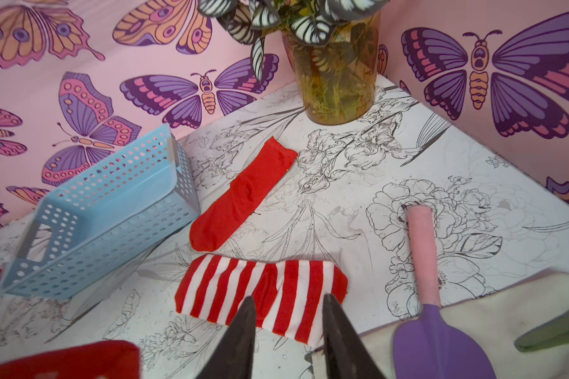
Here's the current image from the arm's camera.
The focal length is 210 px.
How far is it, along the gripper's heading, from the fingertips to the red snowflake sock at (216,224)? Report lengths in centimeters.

approx. 23.0 cm

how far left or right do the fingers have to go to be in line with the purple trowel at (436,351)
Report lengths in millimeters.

128 mm right

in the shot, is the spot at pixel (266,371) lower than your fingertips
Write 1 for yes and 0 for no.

1

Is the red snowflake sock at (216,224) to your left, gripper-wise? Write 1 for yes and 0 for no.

1

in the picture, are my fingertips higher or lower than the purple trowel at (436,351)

higher

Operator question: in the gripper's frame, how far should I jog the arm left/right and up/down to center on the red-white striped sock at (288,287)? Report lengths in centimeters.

0.1 cm left / 12.3 cm down

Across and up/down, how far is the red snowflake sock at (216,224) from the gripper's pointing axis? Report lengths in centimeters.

12.2 cm left / 12.5 cm down

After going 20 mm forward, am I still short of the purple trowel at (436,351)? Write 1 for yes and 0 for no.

1

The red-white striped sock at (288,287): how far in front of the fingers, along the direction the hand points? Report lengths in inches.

approx. 4.5 in

